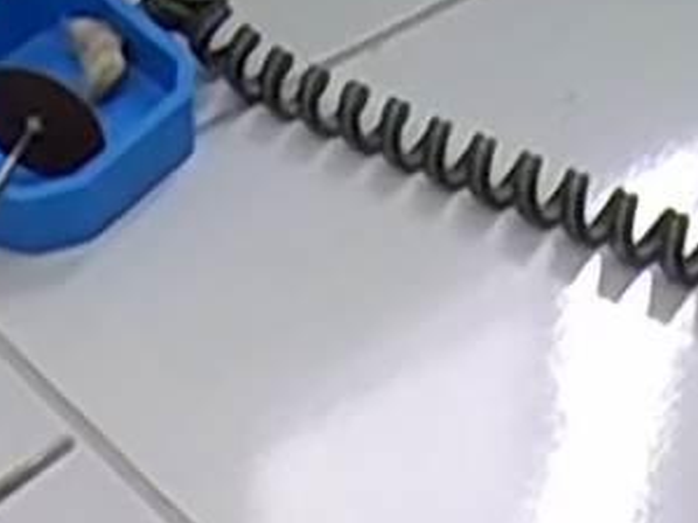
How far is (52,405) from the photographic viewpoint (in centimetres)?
33.4

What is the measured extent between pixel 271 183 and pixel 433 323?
5.0 cm

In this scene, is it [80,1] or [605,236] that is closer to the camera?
[605,236]

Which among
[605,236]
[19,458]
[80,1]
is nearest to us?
[19,458]

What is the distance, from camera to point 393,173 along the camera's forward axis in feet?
1.264

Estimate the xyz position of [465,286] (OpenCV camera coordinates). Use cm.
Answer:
(2.6, 0.5, 38.2)

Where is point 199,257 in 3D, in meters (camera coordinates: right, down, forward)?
(-0.035, -0.001, 0.394)

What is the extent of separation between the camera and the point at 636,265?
1.203 ft

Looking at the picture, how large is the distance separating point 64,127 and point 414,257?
0.084 metres

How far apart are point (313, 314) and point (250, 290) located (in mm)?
16

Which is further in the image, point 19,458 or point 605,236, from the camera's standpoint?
point 605,236

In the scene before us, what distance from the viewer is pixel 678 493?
0.366m

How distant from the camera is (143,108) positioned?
39.3cm

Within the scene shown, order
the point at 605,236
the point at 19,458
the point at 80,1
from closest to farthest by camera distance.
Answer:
the point at 19,458
the point at 605,236
the point at 80,1

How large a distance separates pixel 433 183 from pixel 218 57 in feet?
0.211

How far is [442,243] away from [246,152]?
0.170 feet

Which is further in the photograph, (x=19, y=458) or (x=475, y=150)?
(x=475, y=150)

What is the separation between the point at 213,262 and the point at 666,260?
103 mm

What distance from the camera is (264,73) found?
40.0 centimetres

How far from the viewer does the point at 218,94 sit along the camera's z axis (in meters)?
0.406

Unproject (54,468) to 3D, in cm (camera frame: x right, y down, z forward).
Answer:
(-5.6, 3.9, 32.0)

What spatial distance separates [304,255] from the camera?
15.34 inches

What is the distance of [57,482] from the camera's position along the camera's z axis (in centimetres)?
31.8
